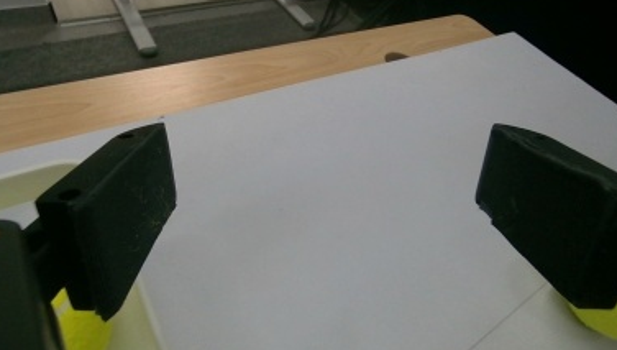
Depth of the tennis ball seen at 607,319 from the viewer in inches?
=> 10.1 inches
Point 71,61 or the tub seen at 5,186: which one is farther away from the camera?
=> point 71,61
Which one is more distant from the lens: point 63,5 or point 304,186?
=> point 63,5
Point 460,163 vs point 186,314: how much deeper into the scene is the first in inches?
=> 5.7 inches
Distance of point 591,198 from the lens in inches?
=> 2.6 inches
